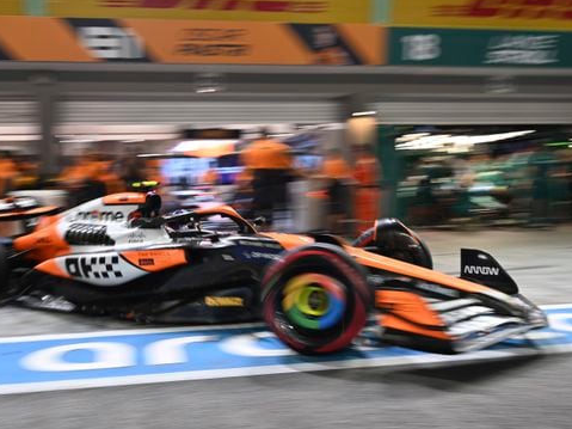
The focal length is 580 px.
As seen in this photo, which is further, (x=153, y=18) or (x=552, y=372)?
(x=153, y=18)

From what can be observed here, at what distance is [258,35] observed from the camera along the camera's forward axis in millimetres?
9646

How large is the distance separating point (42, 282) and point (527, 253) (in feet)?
21.5

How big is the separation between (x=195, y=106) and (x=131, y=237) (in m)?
6.16

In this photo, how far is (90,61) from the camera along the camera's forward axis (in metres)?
9.03

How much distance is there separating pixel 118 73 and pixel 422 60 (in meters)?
5.29

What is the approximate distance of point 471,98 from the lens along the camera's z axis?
1154cm

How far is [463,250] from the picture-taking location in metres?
4.42

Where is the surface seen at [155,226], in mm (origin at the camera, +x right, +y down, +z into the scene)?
(-1058, 96, 4643)

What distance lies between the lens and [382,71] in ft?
34.6

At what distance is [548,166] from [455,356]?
9348 millimetres

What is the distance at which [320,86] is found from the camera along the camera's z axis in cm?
1057

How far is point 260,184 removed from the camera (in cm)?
993

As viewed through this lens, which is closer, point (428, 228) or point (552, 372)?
point (552, 372)

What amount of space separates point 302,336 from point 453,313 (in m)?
0.96

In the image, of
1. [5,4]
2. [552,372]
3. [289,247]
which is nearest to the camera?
[552,372]

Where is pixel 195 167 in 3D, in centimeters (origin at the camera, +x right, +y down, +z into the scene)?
(-174, -89, 1100)

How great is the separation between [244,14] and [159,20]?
1.43 m

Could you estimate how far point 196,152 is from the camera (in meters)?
10.9

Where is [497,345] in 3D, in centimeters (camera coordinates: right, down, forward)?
(137, 86, 393)

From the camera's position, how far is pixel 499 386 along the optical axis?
10.7 ft

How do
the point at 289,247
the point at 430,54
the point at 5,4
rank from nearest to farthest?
1. the point at 289,247
2. the point at 5,4
3. the point at 430,54

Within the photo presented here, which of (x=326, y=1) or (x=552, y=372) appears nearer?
(x=552, y=372)
